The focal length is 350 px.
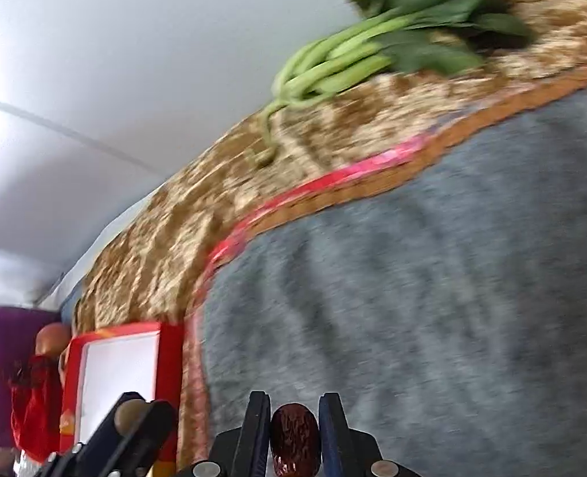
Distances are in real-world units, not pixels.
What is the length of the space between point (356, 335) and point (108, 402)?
322mm

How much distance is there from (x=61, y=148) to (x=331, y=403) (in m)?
0.40

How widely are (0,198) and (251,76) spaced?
0.41 metres

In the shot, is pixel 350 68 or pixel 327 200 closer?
pixel 327 200

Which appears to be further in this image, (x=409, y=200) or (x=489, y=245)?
(x=409, y=200)

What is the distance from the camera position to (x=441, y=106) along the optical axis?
0.19 m

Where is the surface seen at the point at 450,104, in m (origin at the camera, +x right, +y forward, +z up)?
(0.092, 0.189, 0.085)

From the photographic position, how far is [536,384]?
4.38 inches

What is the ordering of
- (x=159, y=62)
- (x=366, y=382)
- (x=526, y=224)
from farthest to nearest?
1. (x=159, y=62)
2. (x=366, y=382)
3. (x=526, y=224)

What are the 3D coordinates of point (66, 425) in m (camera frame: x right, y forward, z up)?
(-0.314, 0.358, -0.237)

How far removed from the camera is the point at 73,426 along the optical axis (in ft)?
1.20

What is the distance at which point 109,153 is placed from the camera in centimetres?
36.0

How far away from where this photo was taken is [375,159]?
0.20 meters

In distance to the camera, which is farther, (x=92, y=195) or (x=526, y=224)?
(x=92, y=195)

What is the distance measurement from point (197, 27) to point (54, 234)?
44.8 centimetres

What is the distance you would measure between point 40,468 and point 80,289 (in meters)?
0.42

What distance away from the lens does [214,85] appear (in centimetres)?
29.7

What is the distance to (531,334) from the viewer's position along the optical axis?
0.12 metres

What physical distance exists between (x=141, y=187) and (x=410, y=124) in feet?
1.12

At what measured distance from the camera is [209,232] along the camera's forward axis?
0.924 ft

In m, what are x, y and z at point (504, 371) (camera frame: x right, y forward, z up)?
(0.091, 0.123, -0.052)

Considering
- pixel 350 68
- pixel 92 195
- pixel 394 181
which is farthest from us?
pixel 92 195

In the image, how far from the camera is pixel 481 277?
14.1 centimetres
